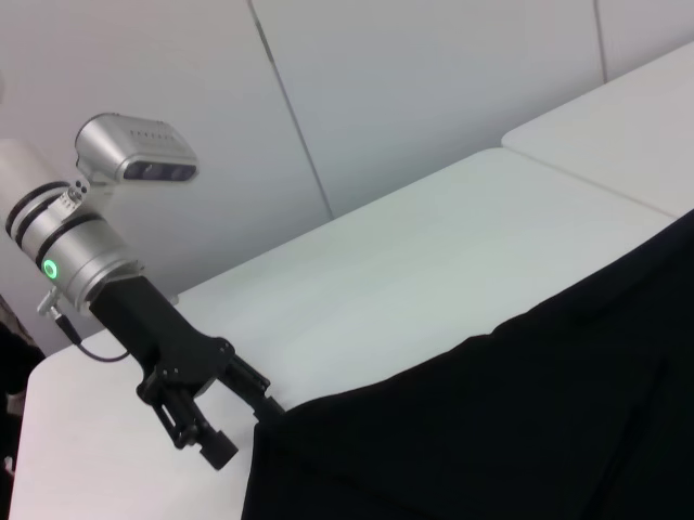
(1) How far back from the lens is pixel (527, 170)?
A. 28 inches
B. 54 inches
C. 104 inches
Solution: A.
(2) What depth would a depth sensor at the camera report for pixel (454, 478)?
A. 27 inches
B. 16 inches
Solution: B.
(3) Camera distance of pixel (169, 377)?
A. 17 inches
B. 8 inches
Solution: A.
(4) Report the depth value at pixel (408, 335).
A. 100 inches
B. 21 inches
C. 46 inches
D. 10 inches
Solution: B.
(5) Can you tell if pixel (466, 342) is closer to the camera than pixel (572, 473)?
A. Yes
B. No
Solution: B.
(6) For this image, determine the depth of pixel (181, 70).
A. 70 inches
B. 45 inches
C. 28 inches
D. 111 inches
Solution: C.
